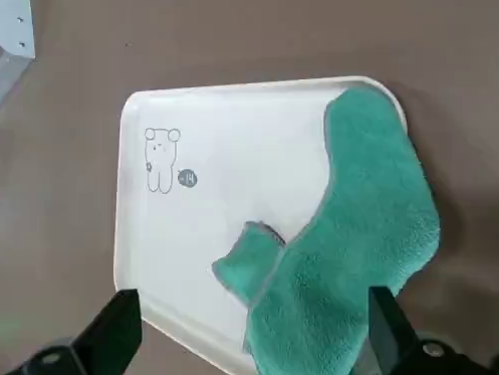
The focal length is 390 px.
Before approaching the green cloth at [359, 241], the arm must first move 0.051 m right and 0.001 m up.
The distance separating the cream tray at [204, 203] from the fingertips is 0.189 m.
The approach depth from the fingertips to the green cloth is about 0.053 m.
